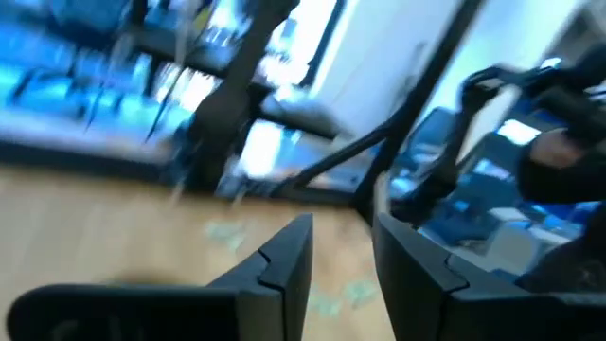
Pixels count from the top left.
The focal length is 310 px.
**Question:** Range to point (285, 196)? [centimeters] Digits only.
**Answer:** 63.4

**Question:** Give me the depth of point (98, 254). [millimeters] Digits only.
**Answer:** 356

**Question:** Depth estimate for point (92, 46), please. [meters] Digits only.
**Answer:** 2.342

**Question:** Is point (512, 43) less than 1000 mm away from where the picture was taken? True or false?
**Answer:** False.

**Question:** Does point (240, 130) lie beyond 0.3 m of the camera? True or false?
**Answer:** True.

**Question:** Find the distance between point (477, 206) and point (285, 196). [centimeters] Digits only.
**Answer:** 202.9

